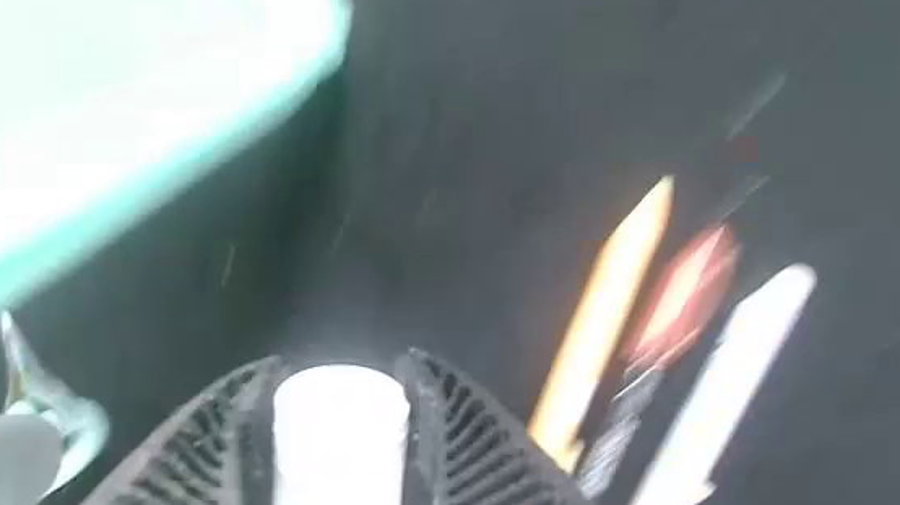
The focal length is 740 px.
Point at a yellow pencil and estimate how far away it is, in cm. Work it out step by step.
Pixel: (619, 267)
Opposite edges: (577, 307), (623, 325)
Size in pixels = √((623 - 577)² + (325 - 307)²) = 49 px
True size ≈ 1.7 cm
Distance from the camera = focal length · true size / size in pixels = 740 · 1.7 / 49 = 25.7 cm
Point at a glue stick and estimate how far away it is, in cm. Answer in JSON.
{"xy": [341, 414], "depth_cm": 11.6}
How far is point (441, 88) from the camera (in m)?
0.261
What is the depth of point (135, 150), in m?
0.235
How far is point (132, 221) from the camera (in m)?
0.236
